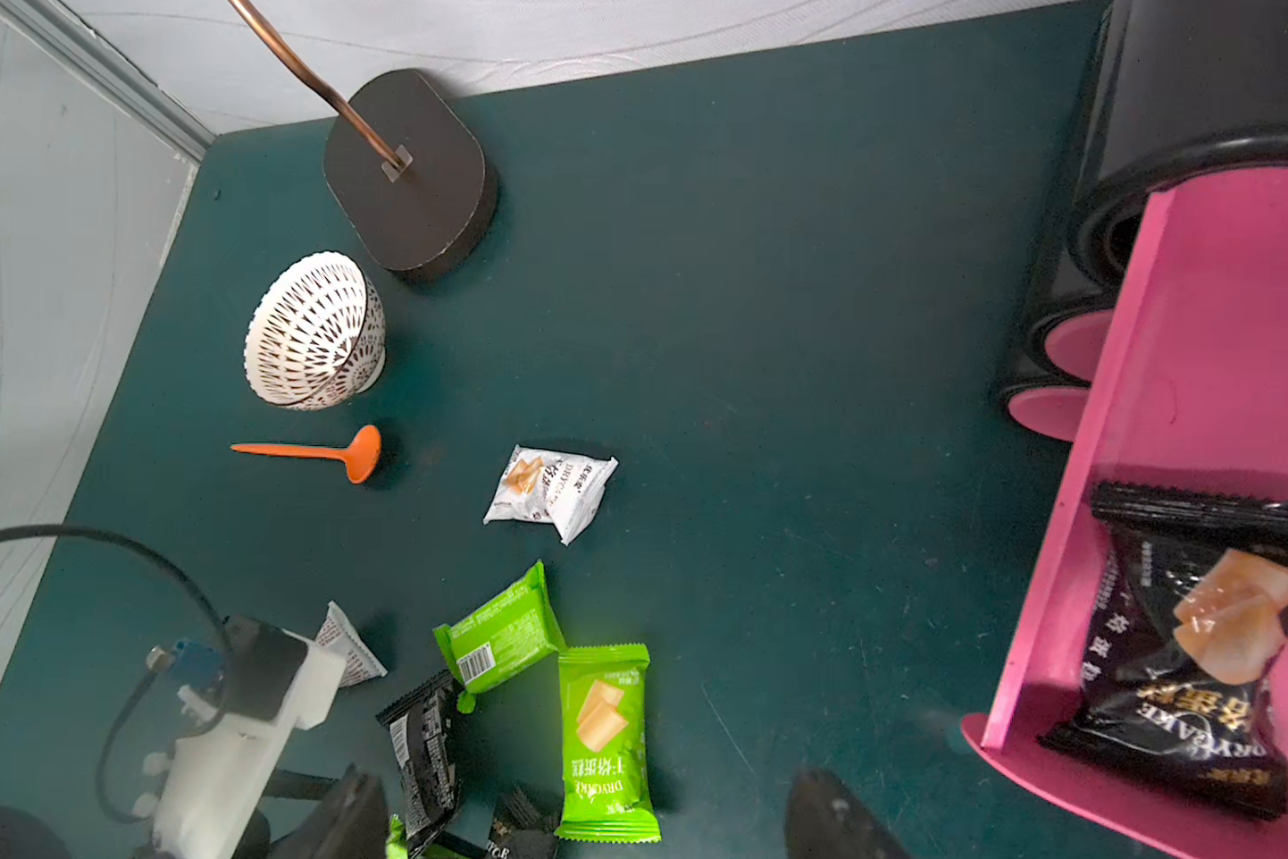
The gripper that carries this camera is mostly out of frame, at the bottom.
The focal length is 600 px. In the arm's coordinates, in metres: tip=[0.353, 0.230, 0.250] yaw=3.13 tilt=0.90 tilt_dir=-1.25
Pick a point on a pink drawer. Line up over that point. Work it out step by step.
Pink drawer: at (1242, 282)
Where the gripper would land: (754, 756)
Offset right in the image ~ 0.168 m
Offset up in the image ~ 0.126 m
Image right, in the arm's axes = (cos(yaw), sin(yaw)) = (cos(3.13), sin(3.13)) = (-1.000, 0.012)
Image up, in the arm's axes = (-sin(yaw), cos(yaw)) = (-0.012, -1.000)
Move = offset right * image right + offset up * image up = 0.168 * (-1.000, 0.012) + 0.126 * (-0.012, -1.000) = (-0.170, -0.124) m
Goal = tip + move = (0.353, 0.230) + (-0.170, -0.124) = (0.183, 0.106) m
Distance to move = sqrt((-0.170)**2 + (-0.124)**2) = 0.210 m
Lined up already (within 0.02 m)? 0.210 >= 0.02, so no
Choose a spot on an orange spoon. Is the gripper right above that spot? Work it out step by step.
Orange spoon: at (361, 453)
Where the gripper would land: (754, 756)
Offset right in the image ~ -0.263 m
Offset up in the image ~ 0.188 m
Image right, in the arm's axes = (cos(yaw), sin(yaw)) = (cos(3.13), sin(3.13)) = (-1.000, 0.012)
Image up, in the arm's axes = (-sin(yaw), cos(yaw)) = (-0.012, -1.000)
Move = offset right * image right + offset up * image up = -0.263 * (-1.000, 0.012) + 0.188 * (-0.012, -1.000) = (0.261, -0.191) m
Goal = tip + move = (0.353, 0.230) + (0.261, -0.191) = (0.614, 0.039) m
Distance to move = sqrt(0.261**2 + (-0.191)**2) = 0.323 m
Lined up (within 0.02 m)? 0.323 >= 0.02, so no
